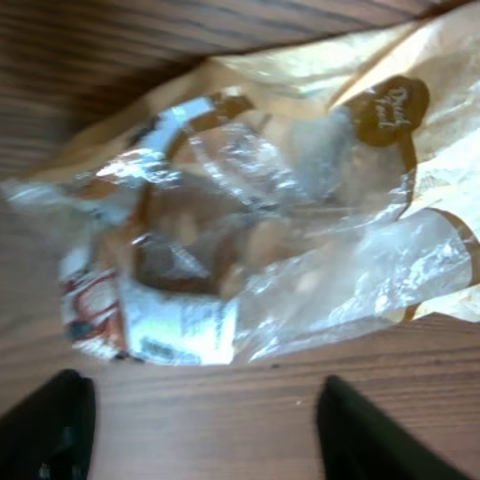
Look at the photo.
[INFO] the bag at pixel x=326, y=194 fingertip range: 2.9 inches
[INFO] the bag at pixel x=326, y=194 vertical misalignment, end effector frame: 1.0 inches up
